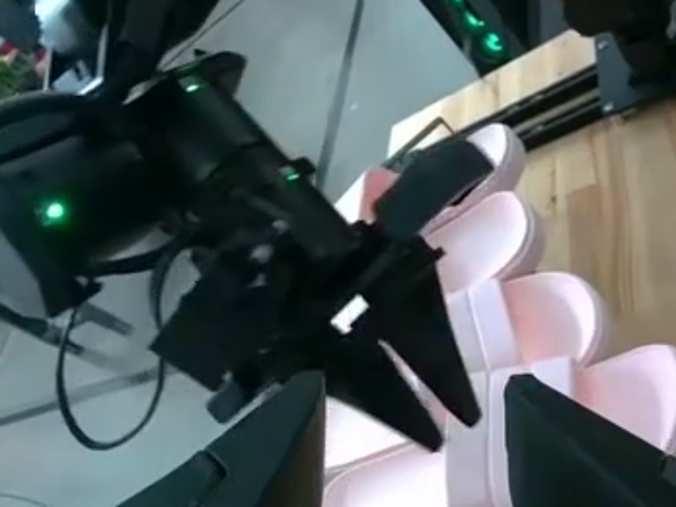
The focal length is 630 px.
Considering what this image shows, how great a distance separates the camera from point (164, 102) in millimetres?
254

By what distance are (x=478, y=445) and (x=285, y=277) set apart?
152 mm

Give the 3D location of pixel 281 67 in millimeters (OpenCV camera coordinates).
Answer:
(-377, -1253, 4384)

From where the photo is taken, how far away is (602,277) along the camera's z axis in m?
0.602

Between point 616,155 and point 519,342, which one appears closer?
point 519,342

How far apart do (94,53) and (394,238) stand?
14.0 cm

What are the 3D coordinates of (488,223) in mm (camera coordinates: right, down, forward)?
(115, -23, 483)

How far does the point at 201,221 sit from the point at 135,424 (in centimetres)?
308.0

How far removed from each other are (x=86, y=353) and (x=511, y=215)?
394.3cm

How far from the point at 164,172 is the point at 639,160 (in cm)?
55.1

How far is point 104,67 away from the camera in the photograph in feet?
0.817

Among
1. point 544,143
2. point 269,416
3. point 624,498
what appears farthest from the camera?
point 544,143

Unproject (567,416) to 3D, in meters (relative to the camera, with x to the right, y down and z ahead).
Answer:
(0.031, 0.022, 0.082)

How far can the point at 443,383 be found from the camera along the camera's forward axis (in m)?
0.279

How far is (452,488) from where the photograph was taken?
32.1 centimetres

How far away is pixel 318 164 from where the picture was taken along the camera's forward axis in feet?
10.576

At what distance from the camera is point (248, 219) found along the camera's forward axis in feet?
0.837

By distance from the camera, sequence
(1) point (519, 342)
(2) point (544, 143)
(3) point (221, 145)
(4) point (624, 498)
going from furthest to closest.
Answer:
(2) point (544, 143) → (1) point (519, 342) → (3) point (221, 145) → (4) point (624, 498)

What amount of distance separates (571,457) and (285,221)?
0.192 meters

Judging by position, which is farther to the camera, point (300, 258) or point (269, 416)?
point (300, 258)

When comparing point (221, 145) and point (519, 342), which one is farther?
point (519, 342)

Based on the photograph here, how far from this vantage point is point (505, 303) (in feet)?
1.444

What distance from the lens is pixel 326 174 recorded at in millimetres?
3108
